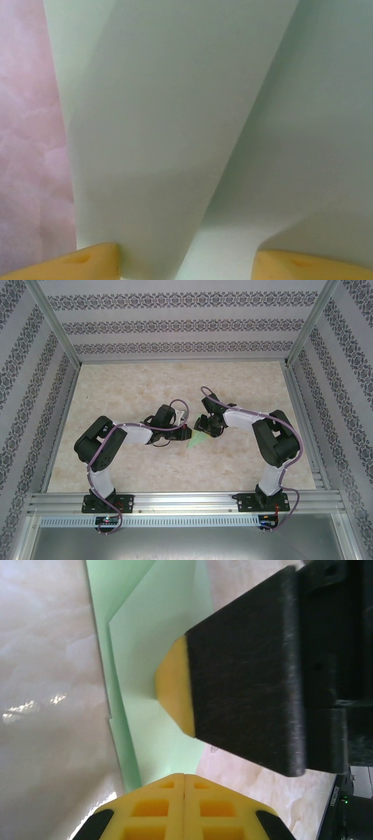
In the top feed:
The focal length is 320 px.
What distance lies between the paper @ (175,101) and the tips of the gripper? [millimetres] The paper @ (175,101) lies roughly 46 millimeters from the fingertips.
